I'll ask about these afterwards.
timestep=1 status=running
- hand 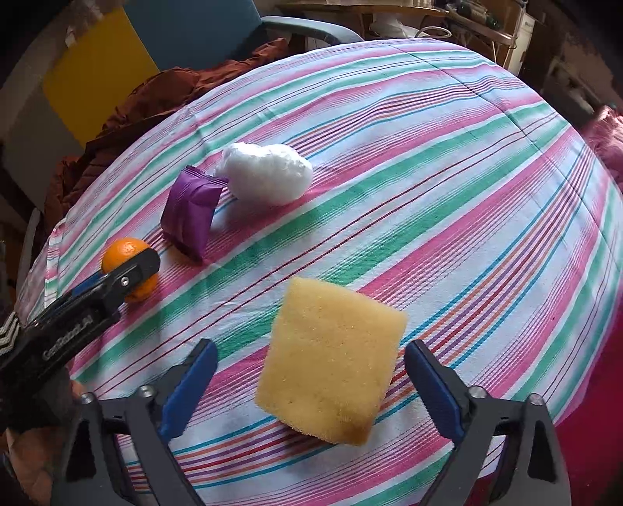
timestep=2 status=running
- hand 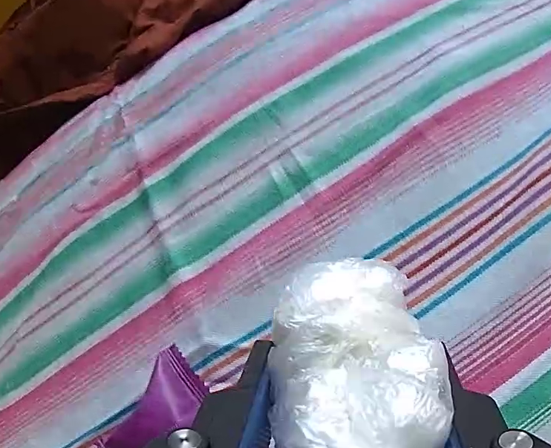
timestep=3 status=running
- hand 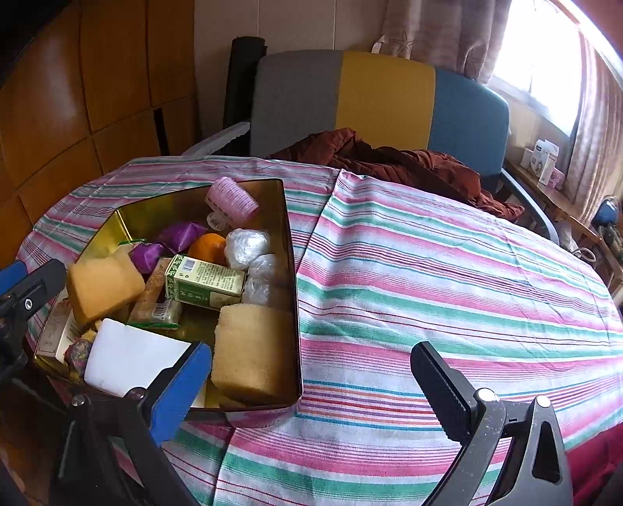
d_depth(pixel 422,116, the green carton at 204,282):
21 in
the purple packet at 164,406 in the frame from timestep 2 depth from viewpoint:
6 in
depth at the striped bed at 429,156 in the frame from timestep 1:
6 in
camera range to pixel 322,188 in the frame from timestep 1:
7 in
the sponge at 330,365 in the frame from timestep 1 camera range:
4 in
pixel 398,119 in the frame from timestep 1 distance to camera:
7 in
